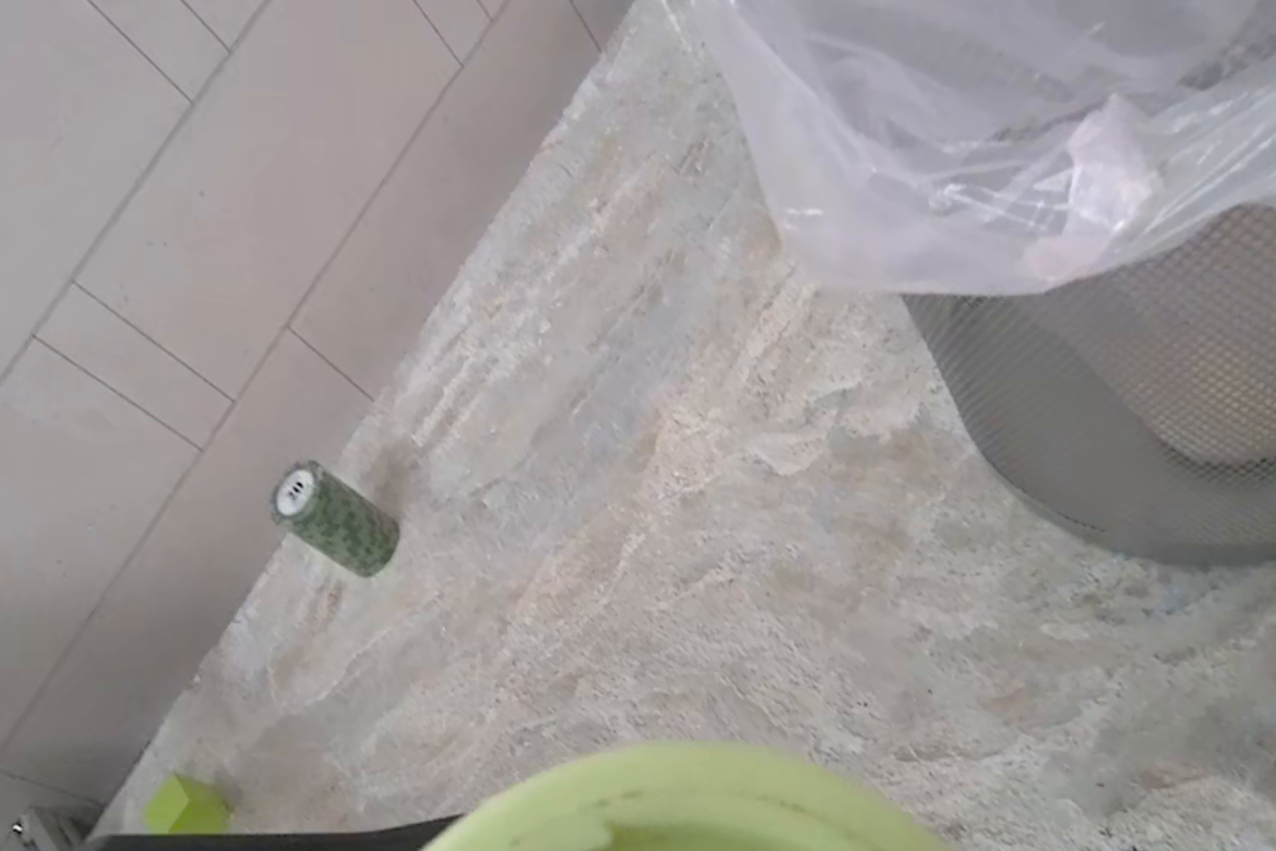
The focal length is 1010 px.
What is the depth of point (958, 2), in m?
0.184
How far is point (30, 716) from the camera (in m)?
0.682
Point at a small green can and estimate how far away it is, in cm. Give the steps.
Position in the image: (328, 515)
Edge pixels: (281, 482), (389, 558)
Span in pixels = √((389 - 281)² + (558 - 482)²) = 132 px
Actual span ≈ 7.4 cm
Depth = focal length × actual span / span in pixels = 1010 × 7.4 / 132 = 56.6 cm
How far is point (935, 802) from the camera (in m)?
0.400
